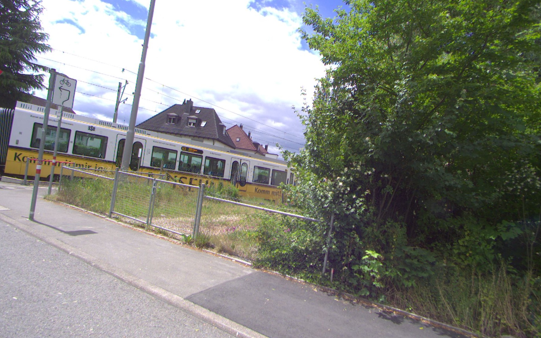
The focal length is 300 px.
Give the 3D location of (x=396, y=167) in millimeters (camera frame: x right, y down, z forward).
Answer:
(2110, -23, 4983)

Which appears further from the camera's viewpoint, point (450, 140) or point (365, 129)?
point (365, 129)

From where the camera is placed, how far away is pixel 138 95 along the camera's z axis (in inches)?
526

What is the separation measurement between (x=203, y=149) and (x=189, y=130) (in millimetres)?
23255

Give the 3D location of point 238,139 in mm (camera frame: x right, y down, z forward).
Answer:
(-6328, -5620, 58931)

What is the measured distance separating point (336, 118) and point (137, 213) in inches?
223

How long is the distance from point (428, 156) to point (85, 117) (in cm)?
1682

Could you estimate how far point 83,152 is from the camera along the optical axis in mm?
15327

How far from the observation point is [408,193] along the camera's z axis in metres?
5.51

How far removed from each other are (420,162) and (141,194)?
29.2ft

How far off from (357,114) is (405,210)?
1.89m

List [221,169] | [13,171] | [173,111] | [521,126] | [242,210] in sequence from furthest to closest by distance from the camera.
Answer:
[173,111]
[221,169]
[13,171]
[242,210]
[521,126]

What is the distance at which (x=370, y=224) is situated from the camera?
15.5ft

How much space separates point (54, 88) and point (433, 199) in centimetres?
773

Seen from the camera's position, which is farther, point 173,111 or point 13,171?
point 173,111

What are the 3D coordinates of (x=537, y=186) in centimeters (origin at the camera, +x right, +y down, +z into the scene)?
(363, 23, 403)

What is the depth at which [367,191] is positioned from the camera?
4.71 meters

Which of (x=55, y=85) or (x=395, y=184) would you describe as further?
(x=55, y=85)

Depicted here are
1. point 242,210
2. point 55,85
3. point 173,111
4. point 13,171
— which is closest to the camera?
point 55,85

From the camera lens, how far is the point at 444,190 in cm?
459

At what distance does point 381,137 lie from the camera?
4.08m

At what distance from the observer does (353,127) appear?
520 cm

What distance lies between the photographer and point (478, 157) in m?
4.74
